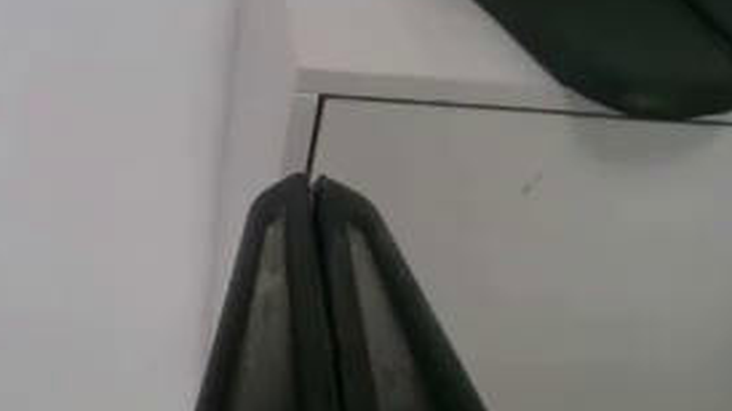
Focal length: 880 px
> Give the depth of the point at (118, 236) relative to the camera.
27.4 in, roughly.
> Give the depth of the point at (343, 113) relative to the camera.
12.3 in, roughly.
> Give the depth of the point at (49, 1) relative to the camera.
22.5 in, roughly.
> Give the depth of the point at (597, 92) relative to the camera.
12.3 in, roughly.
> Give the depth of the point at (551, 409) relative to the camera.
17.7 in, roughly.
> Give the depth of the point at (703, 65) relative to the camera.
12.8 in, roughly.
